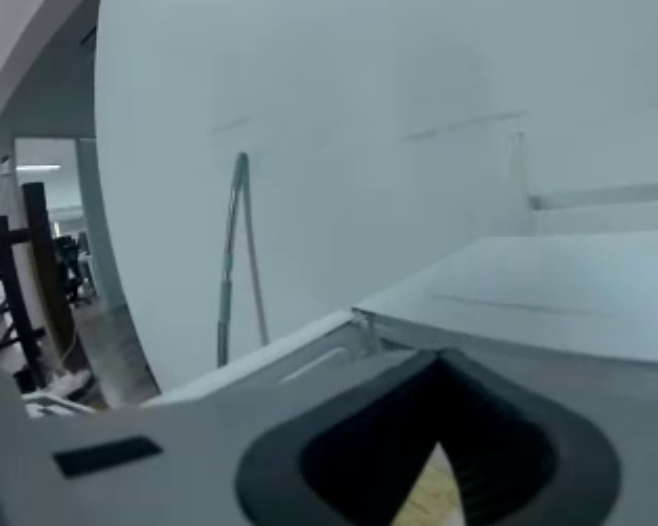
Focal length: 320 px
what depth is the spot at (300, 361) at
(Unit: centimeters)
I'd say 31 centimeters.
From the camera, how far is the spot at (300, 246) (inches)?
The depth is 31 inches.
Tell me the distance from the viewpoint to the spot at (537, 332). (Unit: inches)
Close to 8 inches.
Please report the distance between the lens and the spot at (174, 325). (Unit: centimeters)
Somewhere near 112 centimeters.
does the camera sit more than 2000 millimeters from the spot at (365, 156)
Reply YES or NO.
NO
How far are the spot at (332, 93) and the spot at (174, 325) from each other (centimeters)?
Looks like 91 centimeters.
